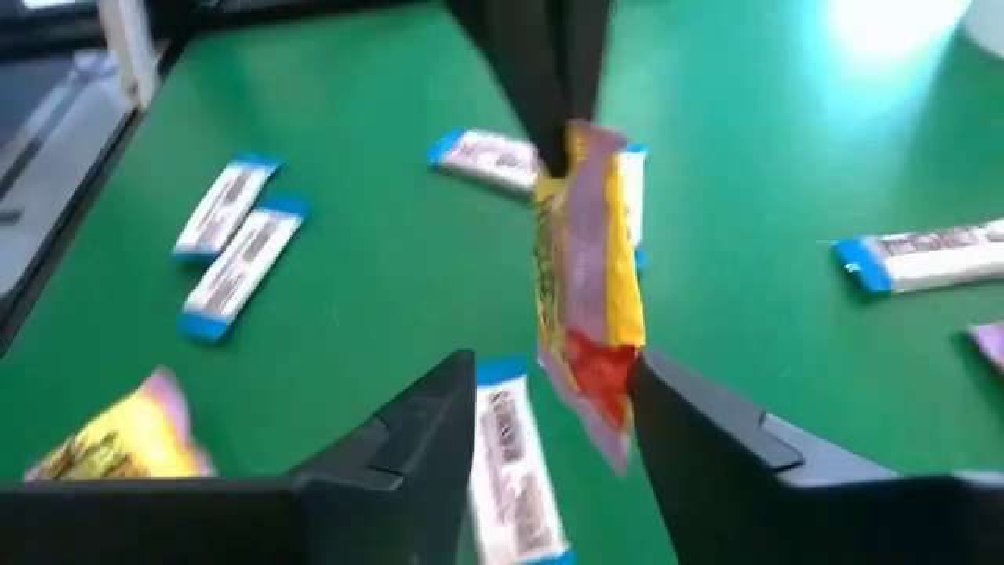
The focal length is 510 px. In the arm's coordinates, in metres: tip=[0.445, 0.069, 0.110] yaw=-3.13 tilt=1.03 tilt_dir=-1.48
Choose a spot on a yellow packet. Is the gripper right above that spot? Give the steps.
Yellow packet: pixel (134, 444)
Going straight down, the gripper lands at: (575, 506)
Offset right in the picture ≈ -0.181 m
Offset up in the picture ≈ 0.022 m
Picture right, in the arm's axes = (cos(yaw), sin(yaw)) = (cos(-3.13), sin(-3.13)) = (-1.000, -0.012)
Picture up, in the arm's axes = (-sin(yaw), cos(yaw)) = (0.012, -1.000)
Move = offset right × picture right + offset up × picture up = -0.181 × (-1.000, -0.012) + 0.022 × (0.012, -1.000) = (0.181, -0.020) m
Goal = tip + move = (0.445, 0.069) + (0.181, -0.020) = (0.626, 0.049) m
Length of the move = √(0.181² + (-0.020)²) = 0.182 m
Lined up (within 0.02 m)? 0.182 ≥ 0.02, so no
